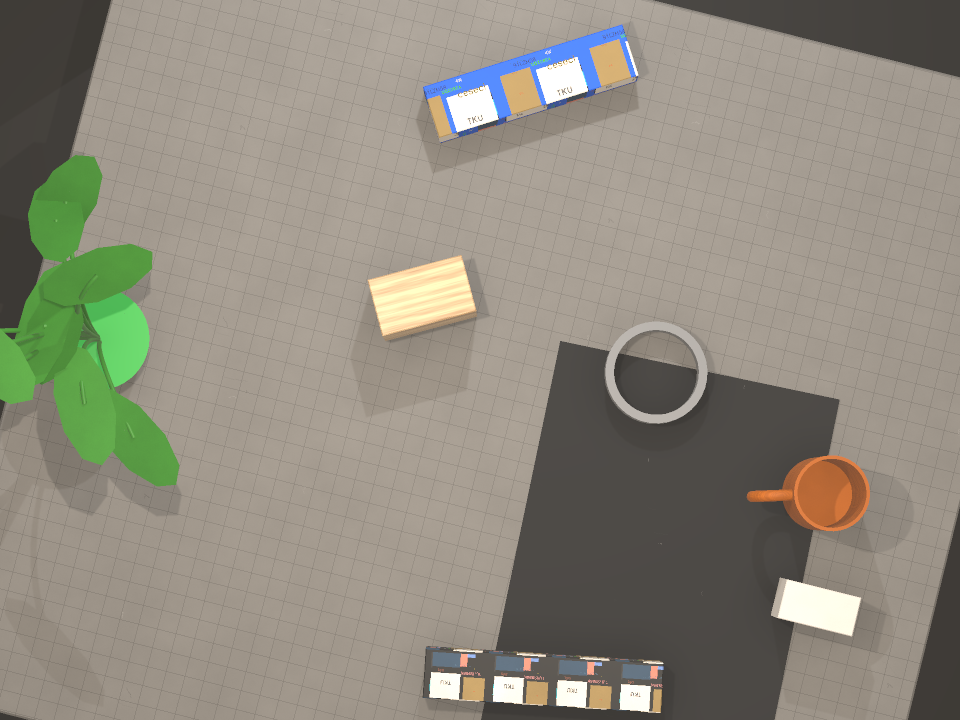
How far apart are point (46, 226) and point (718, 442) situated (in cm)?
63.7

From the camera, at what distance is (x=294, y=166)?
2.464m

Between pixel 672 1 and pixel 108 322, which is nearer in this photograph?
pixel 108 322

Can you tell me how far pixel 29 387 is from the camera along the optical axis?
212.0 cm

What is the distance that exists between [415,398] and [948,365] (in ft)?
1.584

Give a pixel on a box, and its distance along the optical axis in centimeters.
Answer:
(531,84), 242.8 centimeters

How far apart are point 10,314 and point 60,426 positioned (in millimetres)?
708

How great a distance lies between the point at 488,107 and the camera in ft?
7.963

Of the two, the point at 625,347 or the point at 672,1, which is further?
the point at 672,1

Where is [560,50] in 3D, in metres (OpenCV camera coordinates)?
(0.072, -0.277, 2.430)

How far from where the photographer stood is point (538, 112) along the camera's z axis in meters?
2.464

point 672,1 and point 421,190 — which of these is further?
point 672,1

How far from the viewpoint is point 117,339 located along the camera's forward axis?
93.51 inches

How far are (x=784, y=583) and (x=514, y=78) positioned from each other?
510 mm

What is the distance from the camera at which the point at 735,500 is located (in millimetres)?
2445

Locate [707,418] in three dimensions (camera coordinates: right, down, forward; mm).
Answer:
(205, 53, 2449)

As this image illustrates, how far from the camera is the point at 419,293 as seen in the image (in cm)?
238.6

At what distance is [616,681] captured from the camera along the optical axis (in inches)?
94.39
